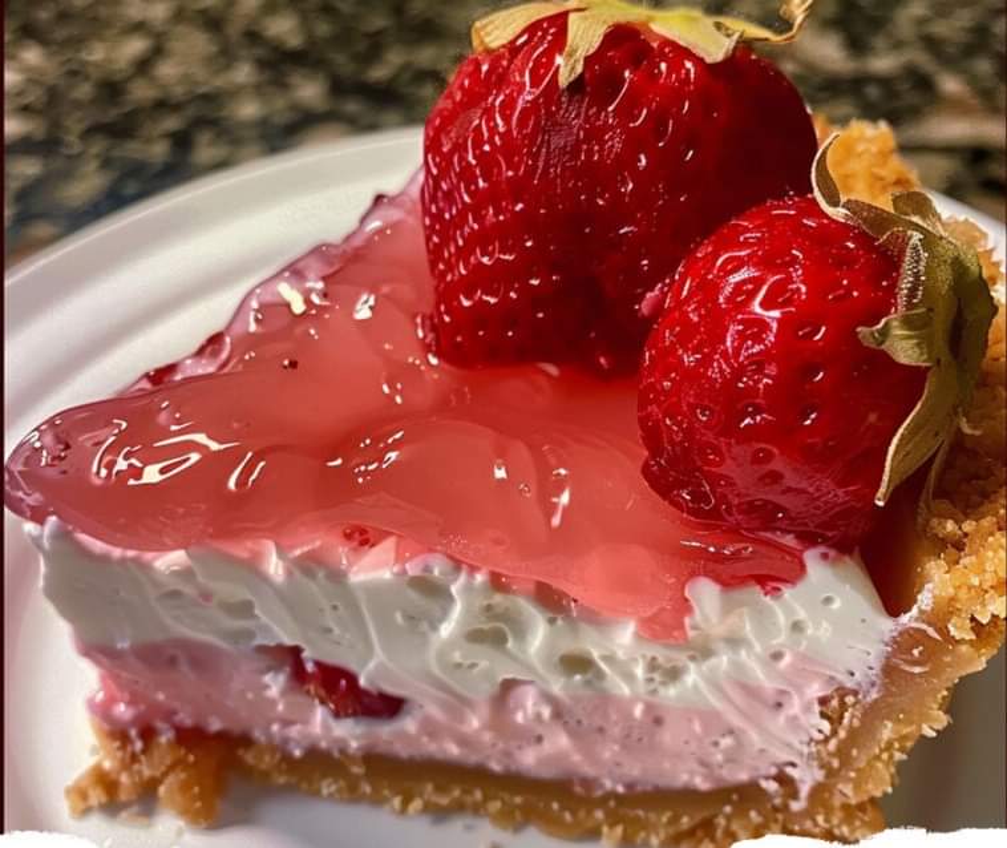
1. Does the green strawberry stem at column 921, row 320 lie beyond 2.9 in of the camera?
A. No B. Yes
B
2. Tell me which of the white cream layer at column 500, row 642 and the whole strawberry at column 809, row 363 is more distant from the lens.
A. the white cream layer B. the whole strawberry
A
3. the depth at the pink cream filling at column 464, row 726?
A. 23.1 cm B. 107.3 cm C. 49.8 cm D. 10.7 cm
A
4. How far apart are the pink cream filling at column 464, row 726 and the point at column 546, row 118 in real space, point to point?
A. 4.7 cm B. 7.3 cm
B
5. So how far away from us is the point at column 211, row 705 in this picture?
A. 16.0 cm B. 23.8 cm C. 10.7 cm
B
